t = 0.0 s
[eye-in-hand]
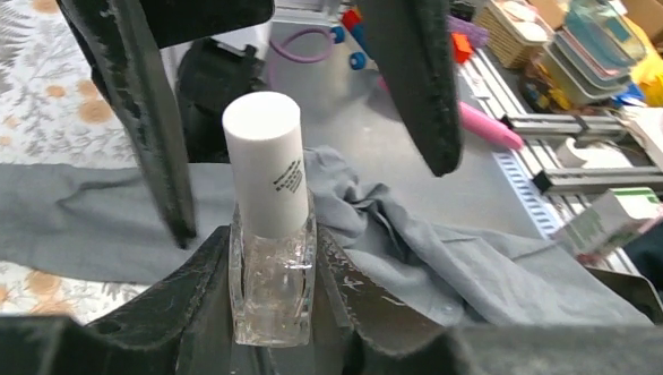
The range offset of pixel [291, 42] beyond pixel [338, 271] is 65 centimetres.
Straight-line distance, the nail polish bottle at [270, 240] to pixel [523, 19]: 287 centimetres.
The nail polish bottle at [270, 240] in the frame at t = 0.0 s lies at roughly 11 centimetres from the camera.
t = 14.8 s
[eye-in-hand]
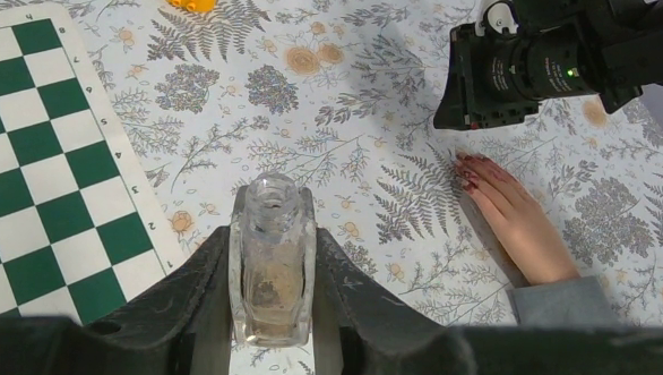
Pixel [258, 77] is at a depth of 52 centimetres.
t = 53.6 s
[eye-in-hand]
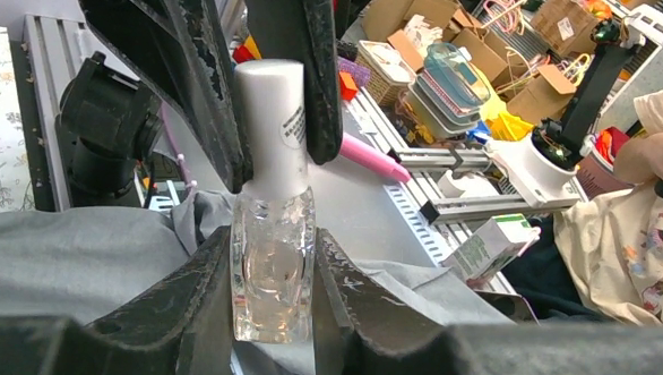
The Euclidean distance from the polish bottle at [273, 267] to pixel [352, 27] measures 333 centimetres.
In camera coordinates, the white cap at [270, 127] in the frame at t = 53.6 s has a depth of 10 centimetres.
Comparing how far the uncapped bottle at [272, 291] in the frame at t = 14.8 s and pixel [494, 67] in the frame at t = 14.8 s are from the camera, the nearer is the uncapped bottle at [272, 291] in the frame at t = 14.8 s.
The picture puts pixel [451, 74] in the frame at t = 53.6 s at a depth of 252 centimetres.
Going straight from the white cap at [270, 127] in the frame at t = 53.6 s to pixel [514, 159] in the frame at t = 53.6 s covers 91 centimetres.
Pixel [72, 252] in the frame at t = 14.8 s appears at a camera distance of 38 centimetres.
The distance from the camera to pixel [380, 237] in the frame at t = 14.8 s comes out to 50 centimetres.
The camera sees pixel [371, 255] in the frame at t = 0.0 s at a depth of 50 centimetres.
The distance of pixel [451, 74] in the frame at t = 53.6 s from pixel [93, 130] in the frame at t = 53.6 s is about 232 centimetres.
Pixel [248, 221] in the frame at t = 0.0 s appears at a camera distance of 11 centimetres.
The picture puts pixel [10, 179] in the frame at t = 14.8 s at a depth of 38 centimetres.
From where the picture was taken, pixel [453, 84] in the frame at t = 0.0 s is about 10 centimetres away.
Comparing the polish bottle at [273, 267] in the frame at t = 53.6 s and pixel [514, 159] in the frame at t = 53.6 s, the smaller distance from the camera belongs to the polish bottle at [273, 267] in the frame at t = 53.6 s.
